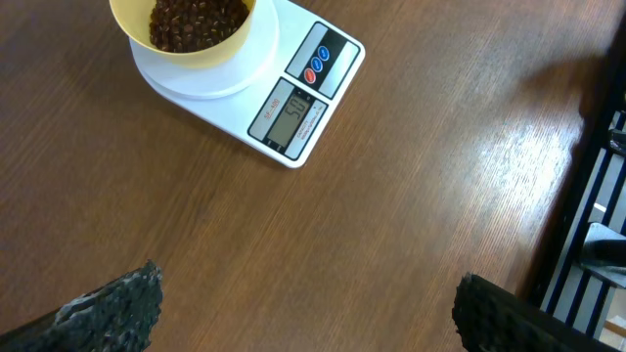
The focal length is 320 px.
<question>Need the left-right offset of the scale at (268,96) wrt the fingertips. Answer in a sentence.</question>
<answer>Relative to the jaws, the side-to-side position of the scale at (268,96) is 4.4 cm to the left.</answer>
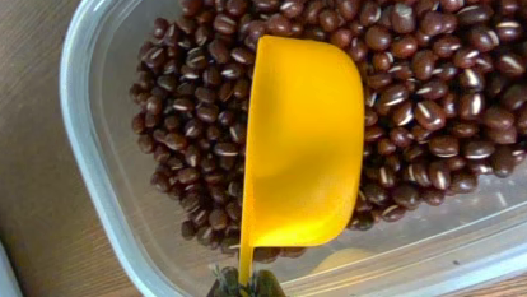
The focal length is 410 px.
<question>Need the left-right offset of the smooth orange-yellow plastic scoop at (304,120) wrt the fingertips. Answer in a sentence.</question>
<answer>Relative to the jaws, the side-to-side position of the smooth orange-yellow plastic scoop at (304,120) is 1.3 cm to the right.</answer>
